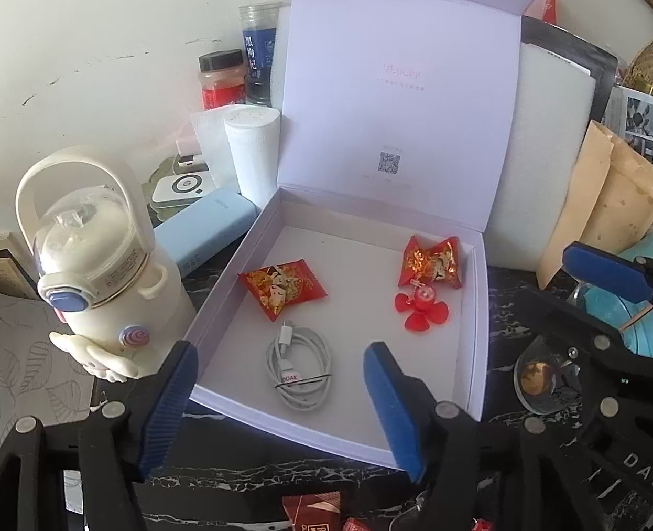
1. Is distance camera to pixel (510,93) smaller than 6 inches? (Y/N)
N
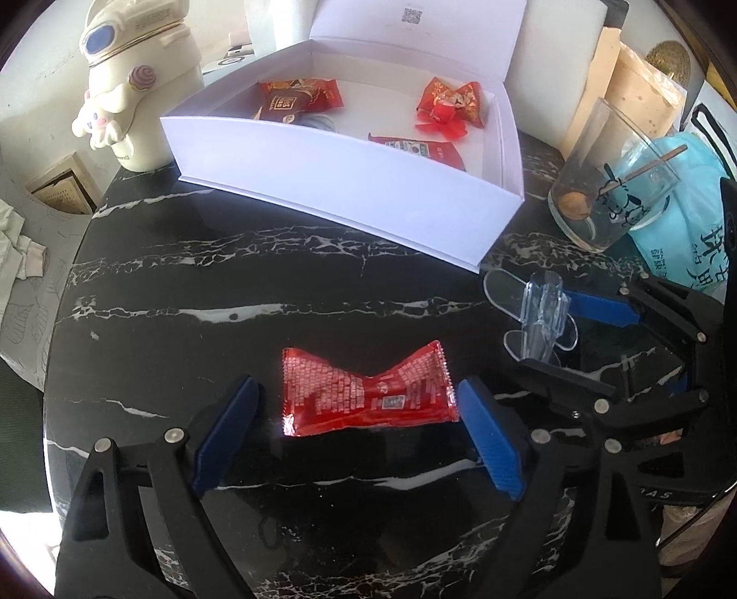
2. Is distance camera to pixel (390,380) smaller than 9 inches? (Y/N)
Y
